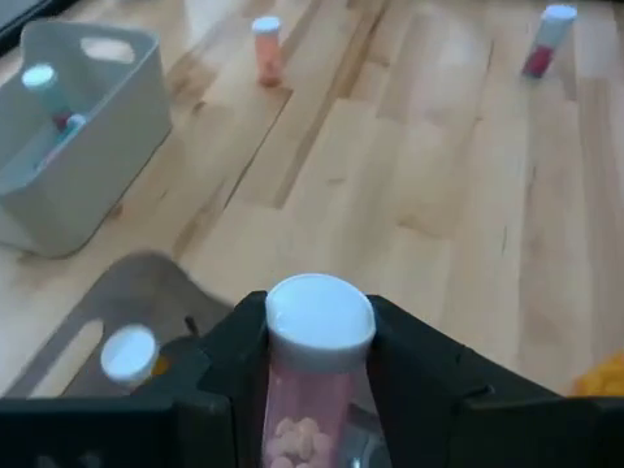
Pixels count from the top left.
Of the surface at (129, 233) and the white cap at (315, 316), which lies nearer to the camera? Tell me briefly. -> The white cap at (315, 316).
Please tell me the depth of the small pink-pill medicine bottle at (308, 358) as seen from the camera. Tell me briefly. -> Close to 9.0 cm.
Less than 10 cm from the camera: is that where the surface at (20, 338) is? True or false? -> false
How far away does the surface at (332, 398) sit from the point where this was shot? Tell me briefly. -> Around 9.7 cm.
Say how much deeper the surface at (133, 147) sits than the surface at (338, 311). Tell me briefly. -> Looks like 24.0 cm.
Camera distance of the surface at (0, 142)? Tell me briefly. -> The surface at (0, 142) sits about 34.8 cm away.
